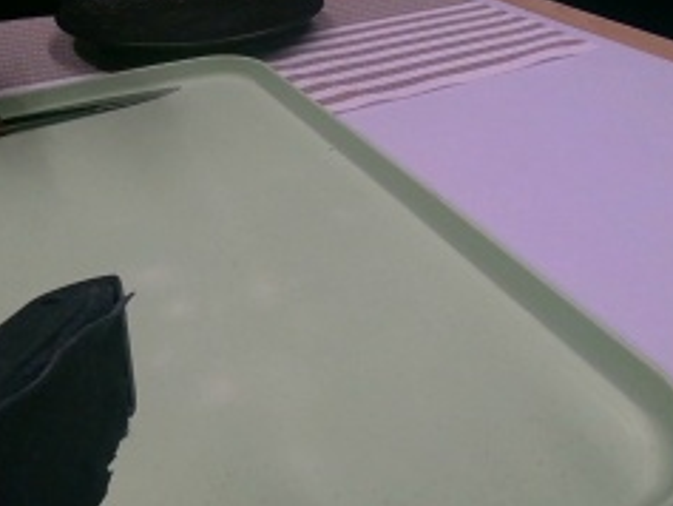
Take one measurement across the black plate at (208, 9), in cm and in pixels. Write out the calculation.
True size ≈ 20.8 cm
Edge pixels: (61, 11), (319, 11)
Size in the image = 319 − 61 = 258 px
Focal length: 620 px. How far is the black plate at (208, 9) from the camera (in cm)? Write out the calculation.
Depth = focal length × true size / size in the image = 620 × 20.8 / 258 = 50.0 cm
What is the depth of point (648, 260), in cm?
26.2
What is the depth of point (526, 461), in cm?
17.8
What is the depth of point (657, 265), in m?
0.26
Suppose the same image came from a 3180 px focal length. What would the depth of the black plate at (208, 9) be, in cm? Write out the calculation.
Depth = focal length × true size / size in the image = 3180 × 20.8 / 258 = 256.4 cm
